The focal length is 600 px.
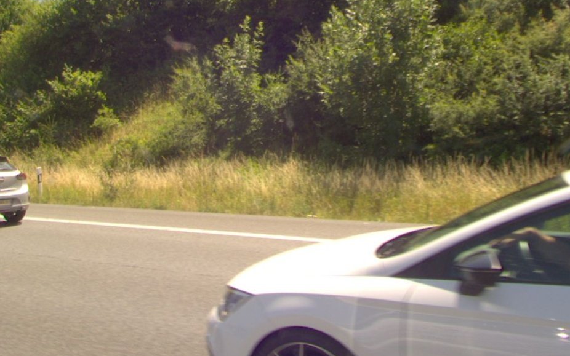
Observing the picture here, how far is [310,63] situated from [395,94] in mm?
3322

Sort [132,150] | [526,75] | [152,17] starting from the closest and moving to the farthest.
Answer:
[526,75] < [132,150] < [152,17]

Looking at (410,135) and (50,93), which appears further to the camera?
(50,93)

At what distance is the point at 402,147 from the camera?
680 inches

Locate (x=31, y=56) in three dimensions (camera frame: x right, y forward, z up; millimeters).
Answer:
(-13444, 30758, 6157)

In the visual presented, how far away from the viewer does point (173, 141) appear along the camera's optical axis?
67.7 feet

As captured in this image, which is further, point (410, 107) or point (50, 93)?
point (50, 93)

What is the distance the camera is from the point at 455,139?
15990mm

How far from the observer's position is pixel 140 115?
25.6m

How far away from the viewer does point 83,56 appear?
2961 centimetres

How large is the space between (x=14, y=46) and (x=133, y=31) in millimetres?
7720

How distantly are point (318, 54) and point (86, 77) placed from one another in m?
10.7

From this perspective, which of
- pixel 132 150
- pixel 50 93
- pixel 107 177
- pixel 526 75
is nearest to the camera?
pixel 526 75

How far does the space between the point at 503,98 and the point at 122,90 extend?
1808 centimetres

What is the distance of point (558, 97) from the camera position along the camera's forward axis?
15.0 meters

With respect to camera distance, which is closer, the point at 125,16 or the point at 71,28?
the point at 125,16

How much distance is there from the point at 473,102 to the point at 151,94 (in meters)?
15.4

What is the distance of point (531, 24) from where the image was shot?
1771 cm

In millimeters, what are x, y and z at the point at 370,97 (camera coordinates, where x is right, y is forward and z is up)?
(2273, 16431, 2096)

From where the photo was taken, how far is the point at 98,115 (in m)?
25.5

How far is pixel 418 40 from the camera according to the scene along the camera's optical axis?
16926mm

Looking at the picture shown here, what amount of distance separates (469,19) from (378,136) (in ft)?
21.4

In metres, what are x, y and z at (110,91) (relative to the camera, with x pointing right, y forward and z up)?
(-7.86, 26.45, 3.71)
